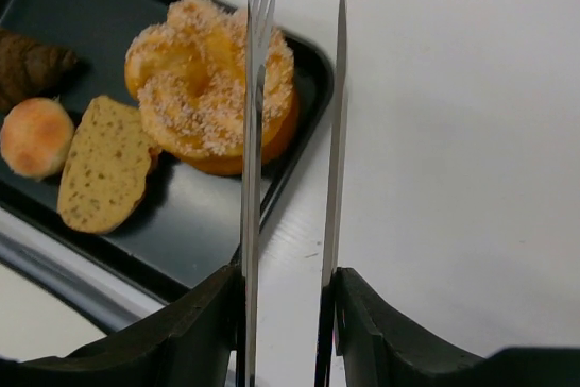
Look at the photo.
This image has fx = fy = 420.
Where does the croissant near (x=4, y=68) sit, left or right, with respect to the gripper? Left.
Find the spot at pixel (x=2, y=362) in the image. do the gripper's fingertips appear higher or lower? Higher.
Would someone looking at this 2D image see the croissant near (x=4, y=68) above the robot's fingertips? Yes.
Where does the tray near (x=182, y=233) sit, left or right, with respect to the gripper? Left.
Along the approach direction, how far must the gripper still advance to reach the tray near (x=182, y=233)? 5.5 inches.
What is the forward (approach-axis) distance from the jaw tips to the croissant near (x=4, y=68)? 9.2 inches.
